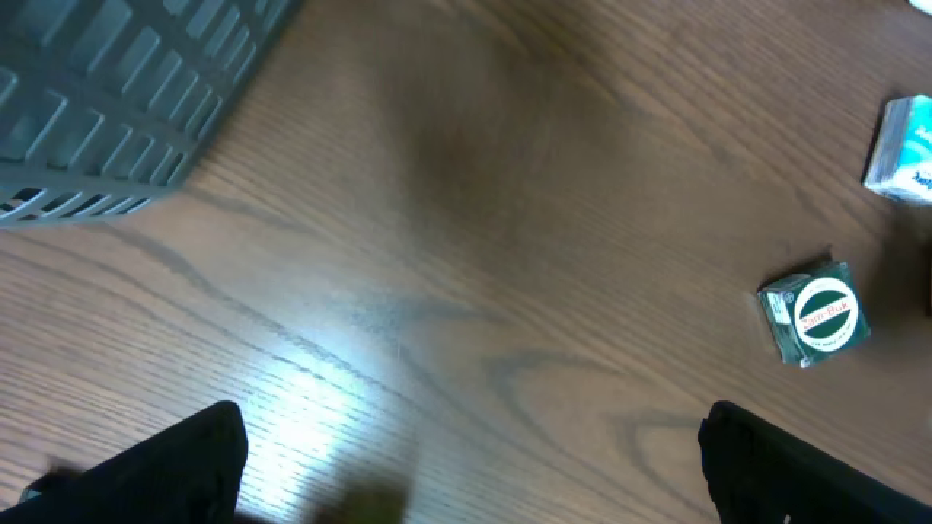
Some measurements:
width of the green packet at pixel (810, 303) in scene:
7 cm
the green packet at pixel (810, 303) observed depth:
35 cm
